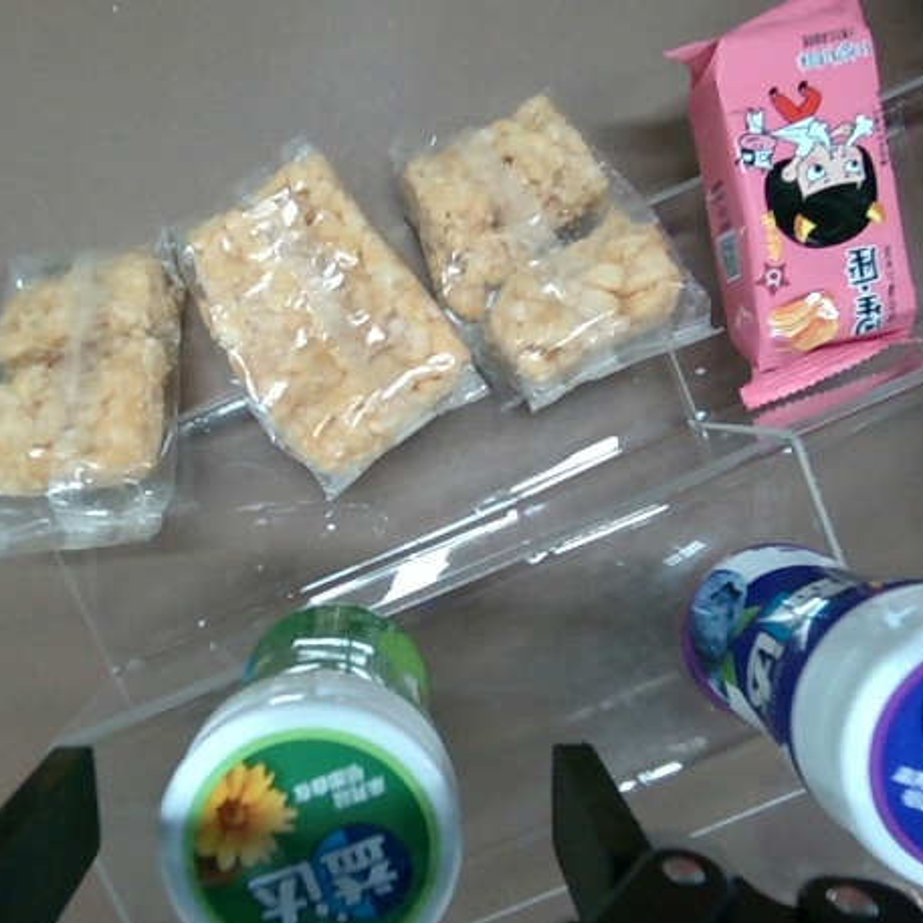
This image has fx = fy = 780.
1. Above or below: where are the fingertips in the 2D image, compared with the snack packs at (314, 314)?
below
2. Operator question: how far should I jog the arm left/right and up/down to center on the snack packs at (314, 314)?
left 1.4 centimeters, up 9.7 centimeters
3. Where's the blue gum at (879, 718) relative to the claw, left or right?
right
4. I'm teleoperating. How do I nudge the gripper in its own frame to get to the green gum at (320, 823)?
left 0.1 centimeters, down 0.3 centimeters, back 2.1 centimeters
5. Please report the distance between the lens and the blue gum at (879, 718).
approx. 13.6 centimeters
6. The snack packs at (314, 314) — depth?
approx. 26.6 centimeters
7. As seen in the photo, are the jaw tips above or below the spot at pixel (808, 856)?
above
